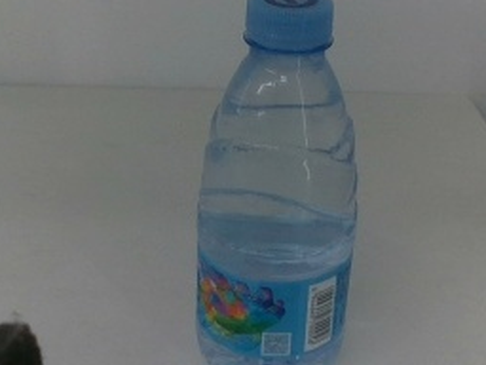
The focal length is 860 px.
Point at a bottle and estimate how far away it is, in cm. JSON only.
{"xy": [276, 194], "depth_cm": 32.5}
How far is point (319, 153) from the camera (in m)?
0.33
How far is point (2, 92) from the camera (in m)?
0.63
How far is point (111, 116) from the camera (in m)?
0.60
